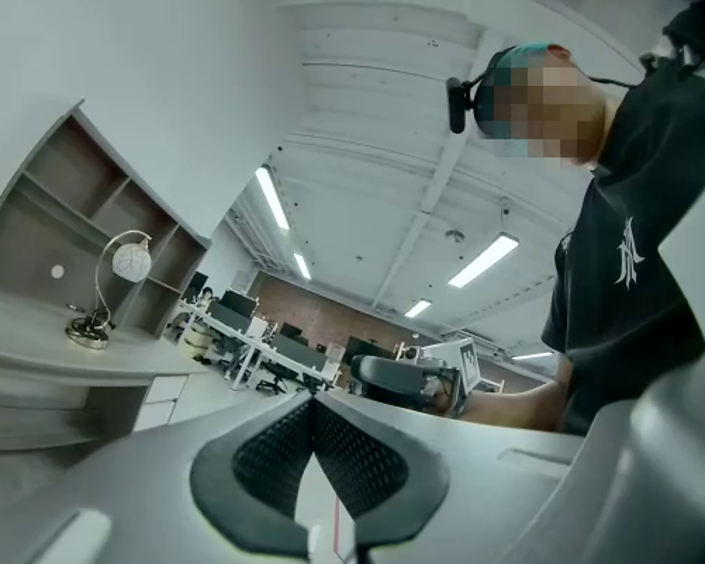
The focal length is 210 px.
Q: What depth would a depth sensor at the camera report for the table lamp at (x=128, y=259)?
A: Around 0.44 meters.
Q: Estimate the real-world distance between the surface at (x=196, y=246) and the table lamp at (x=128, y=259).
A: Around 0.57 meters.
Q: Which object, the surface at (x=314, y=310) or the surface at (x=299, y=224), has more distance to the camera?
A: The surface at (x=314, y=310), it's more distant.
